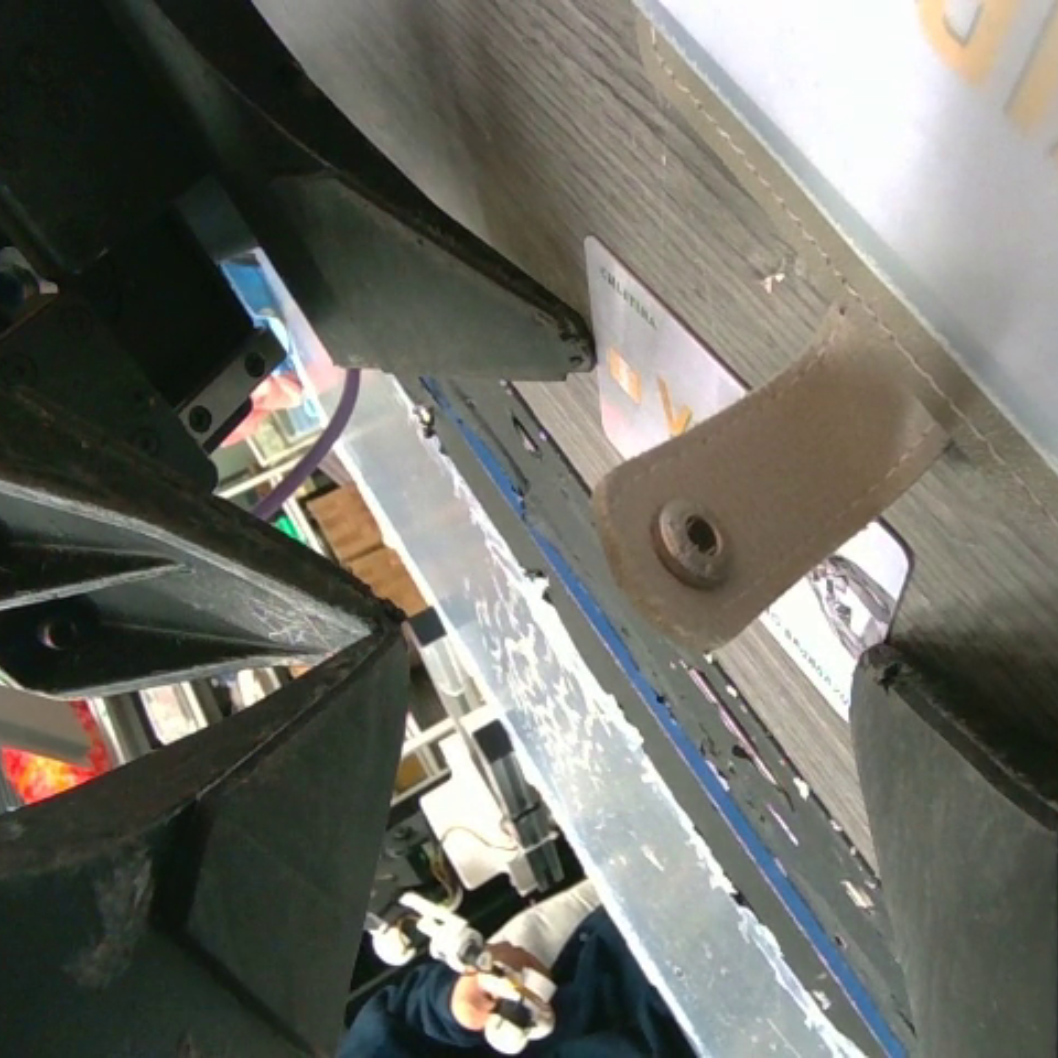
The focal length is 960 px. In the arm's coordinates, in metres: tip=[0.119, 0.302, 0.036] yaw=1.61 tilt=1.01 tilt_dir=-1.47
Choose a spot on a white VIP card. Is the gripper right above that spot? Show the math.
White VIP card: at (668, 384)
Spot straight below the gripper: (792, 566)
Offset right in the picture: about -0.038 m
Offset up in the picture: about 0.012 m
Picture right, in the arm's axes = (cos(yaw), sin(yaw)) = (cos(1.61), sin(1.61)) = (-0.039, 0.999)
Picture up, in the arm's axes = (-sin(yaw), cos(yaw)) = (-0.999, -0.039)
Move = offset right * picture right + offset up * picture up = -0.038 * (-0.039, 0.999) + 0.012 * (-0.999, -0.039) = (-0.011, -0.038) m
Target = tip + move = (0.119, 0.302) + (-0.011, -0.038) = (0.108, 0.264) m
Length of the move = sqrt((-0.011)^2 + (-0.038)^2) = 0.040 m
Lined up (within 0.02 m)? 0.040 >= 0.02, so no
